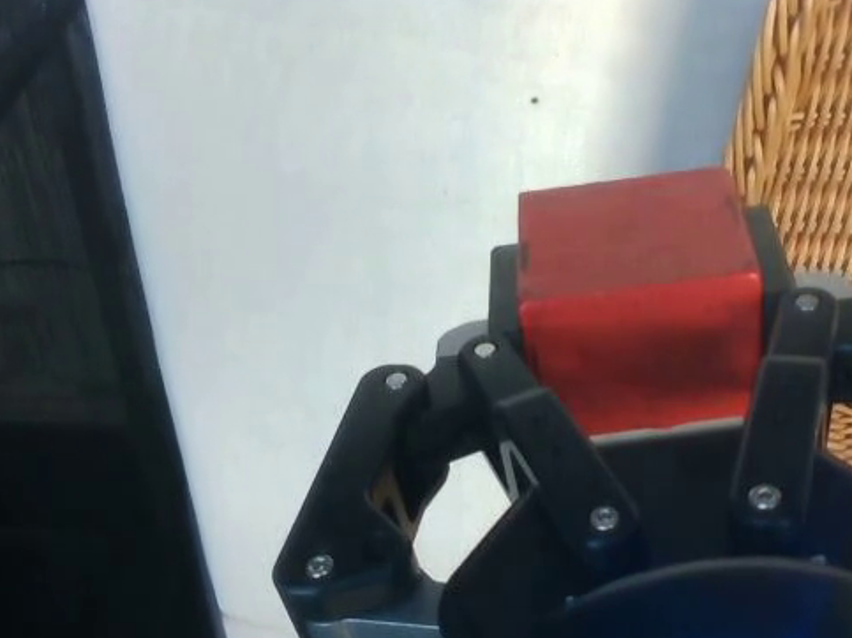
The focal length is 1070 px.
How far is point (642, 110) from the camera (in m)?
0.43
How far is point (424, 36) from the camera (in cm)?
40.5
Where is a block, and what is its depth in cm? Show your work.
Pixel: (641, 298)
Endpoints: (519, 320), (762, 289)
Apparent size = √((762 − 519)² + (320 − 289)²) = 245 px
Physical size ≈ 4.1 cm
Depth = focal length × physical size / apparent size = 1070 × 4.1 / 245 = 17.9 cm
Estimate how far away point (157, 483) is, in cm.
159.5
